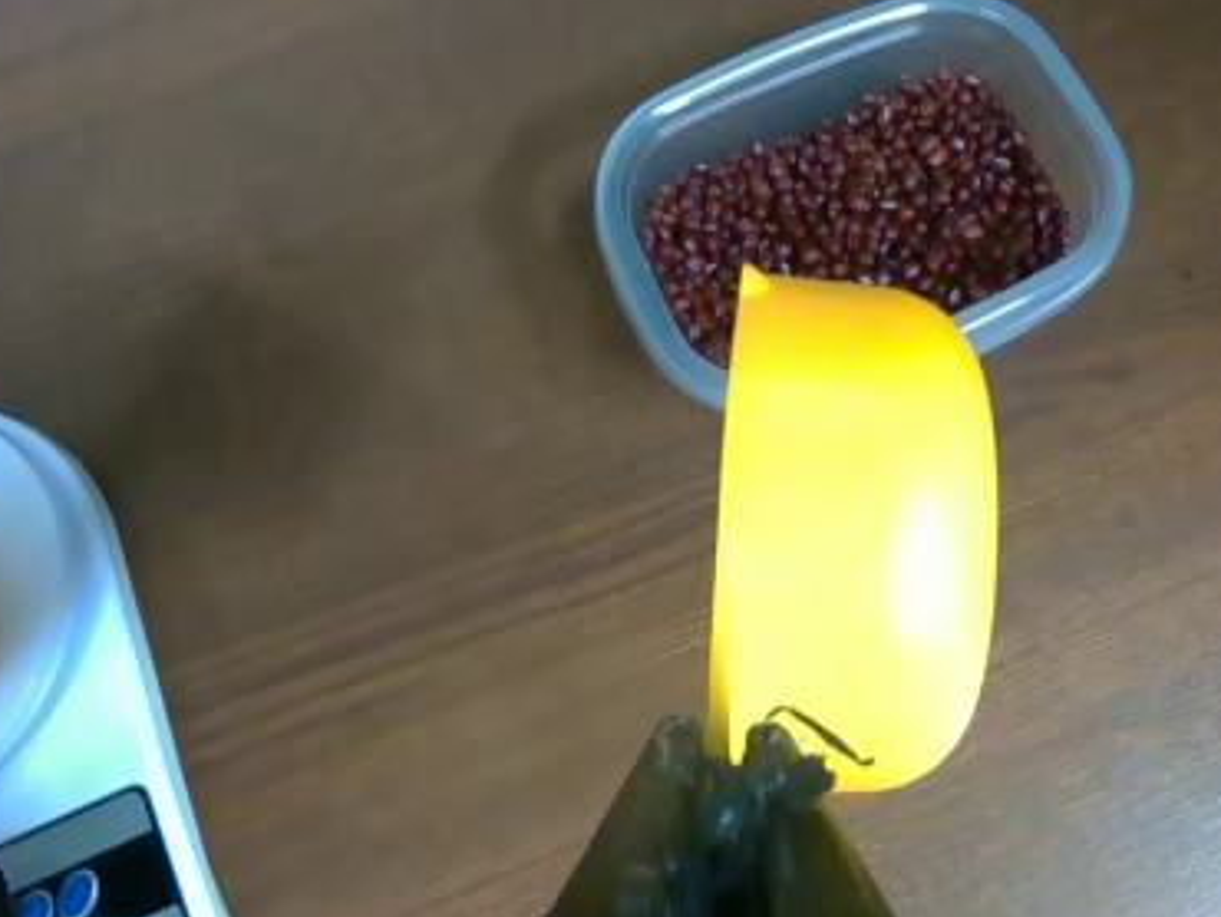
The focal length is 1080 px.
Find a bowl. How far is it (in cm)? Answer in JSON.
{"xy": [760, 100], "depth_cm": 36.1}
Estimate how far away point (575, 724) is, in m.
0.35
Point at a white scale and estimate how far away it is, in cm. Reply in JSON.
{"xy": [57, 730], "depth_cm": 33.8}
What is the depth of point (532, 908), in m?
0.34
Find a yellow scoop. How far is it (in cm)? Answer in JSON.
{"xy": [856, 562], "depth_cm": 9.4}
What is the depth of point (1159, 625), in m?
0.36
